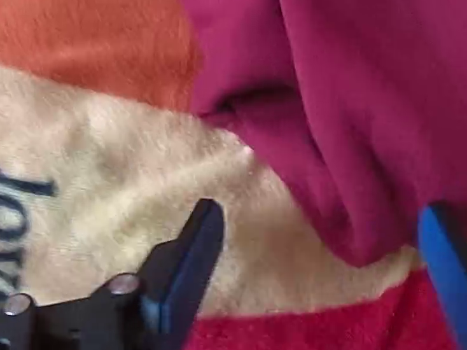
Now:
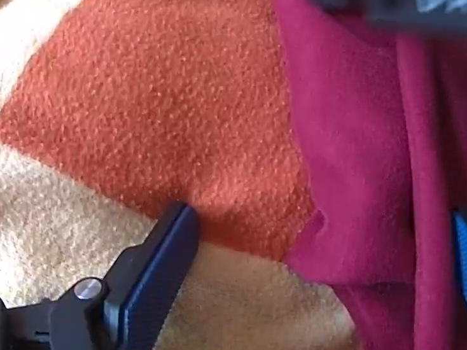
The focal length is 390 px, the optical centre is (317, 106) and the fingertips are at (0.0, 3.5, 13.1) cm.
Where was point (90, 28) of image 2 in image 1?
out of view
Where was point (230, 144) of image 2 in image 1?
[134, 25]
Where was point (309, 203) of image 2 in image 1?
[201, 59]
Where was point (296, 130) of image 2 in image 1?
[184, 5]
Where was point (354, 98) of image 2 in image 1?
out of view
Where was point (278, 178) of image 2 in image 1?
[175, 43]
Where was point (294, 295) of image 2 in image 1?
[199, 142]
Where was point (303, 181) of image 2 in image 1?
[194, 43]
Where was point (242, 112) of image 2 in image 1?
[142, 1]
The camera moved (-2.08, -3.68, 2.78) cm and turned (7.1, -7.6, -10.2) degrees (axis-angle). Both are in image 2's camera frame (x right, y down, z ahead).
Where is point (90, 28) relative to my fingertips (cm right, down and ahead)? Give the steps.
In image 1: out of view, so can't triangulate
Depth: about 11.8 cm
Right of the camera: about -7.9 cm
Down from the camera: about -2.7 cm
Offset = (right, down, depth) - fingertips = (-7.9, -2.7, 11.8) - (0.0, 3.5, 13.1) = (-7.9, -6.2, -1.3) cm
Is that point where the fingertips would close? no
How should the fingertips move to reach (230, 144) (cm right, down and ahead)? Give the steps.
In image 1: (134, 25)
Lens distortion: too large to triangulate
Depth: about 12.4 cm
Right of the camera = (x - centre x) * depth / focal length = (230 - 317) * 12.4 / 390 = -2.8 cm
Down from the camera = (y - centre y) * depth / focal length = (144 - 106) * 12.4 / 390 = 1.2 cm
Offset = (right, down, depth) - fingertips = (-2.8, 1.2, 12.4) - (0.0, 3.5, 13.1) = (-2.8, -2.3, -0.7) cm
Is that point where the fingertips would close? no
